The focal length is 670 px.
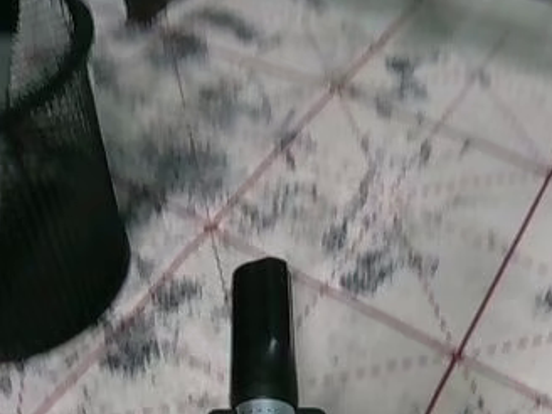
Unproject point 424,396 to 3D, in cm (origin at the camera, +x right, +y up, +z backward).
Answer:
(4.6, -5.9, -20.7)

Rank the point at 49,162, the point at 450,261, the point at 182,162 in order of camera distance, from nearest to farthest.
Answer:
the point at 49,162, the point at 450,261, the point at 182,162

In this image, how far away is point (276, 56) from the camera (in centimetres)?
32.7

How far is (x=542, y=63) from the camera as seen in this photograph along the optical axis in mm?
326

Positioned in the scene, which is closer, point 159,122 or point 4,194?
point 4,194

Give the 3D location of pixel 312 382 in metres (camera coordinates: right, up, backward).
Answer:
(0.011, -0.055, -0.209)

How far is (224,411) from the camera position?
0.522ft

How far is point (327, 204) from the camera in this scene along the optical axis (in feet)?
0.85

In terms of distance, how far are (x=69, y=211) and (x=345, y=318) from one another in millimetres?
98

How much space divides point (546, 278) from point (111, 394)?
0.15 m

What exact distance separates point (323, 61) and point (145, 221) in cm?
12.7

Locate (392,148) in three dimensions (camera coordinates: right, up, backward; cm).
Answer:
(4.9, 2.4, -28.2)

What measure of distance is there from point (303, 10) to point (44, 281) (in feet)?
0.72

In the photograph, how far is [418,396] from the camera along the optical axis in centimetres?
20.7

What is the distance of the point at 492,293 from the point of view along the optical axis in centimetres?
23.3

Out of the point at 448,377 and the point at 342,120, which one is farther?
the point at 342,120

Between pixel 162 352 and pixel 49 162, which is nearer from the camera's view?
pixel 49 162

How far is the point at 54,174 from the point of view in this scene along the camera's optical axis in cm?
17.8

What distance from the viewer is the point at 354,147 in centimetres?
28.2

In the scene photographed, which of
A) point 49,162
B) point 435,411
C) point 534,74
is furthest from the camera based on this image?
point 534,74

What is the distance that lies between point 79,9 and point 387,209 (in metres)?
0.14

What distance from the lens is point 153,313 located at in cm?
22.5

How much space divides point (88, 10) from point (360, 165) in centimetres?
13.3
